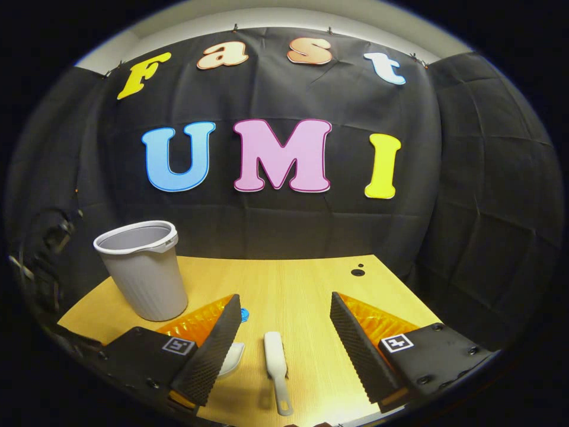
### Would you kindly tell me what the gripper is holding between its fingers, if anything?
The gripper isn't holding anything between its fingers.

### How do the surface at (170, 329) and the surface at (241, 163) compare, which is closer to the camera? Reply in plain English.
Between the surface at (170, 329) and the surface at (241, 163), the one that comes first in depth is the surface at (170, 329).

### Guess how far the surface at (217, 139) is from the lens. Use cm. Reply in plain English.
The surface at (217, 139) has a depth from the camera of 55.7 cm.

### distance camera the surface at (342, 284)
Use cm. Reply in plain English.
The camera is separated from the surface at (342, 284) by 54.3 cm.

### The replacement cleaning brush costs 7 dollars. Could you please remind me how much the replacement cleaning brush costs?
The replacement cleaning brush costs 7 dollars.

### Find the distance between the broom near (275, 356) and the camera. Use cm. Reply in plain English.
The broom near (275, 356) has a depth from the camera of 24.2 cm.

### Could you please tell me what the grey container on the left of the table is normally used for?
Holding rubbish

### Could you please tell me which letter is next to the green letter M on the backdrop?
The M is pink, not green

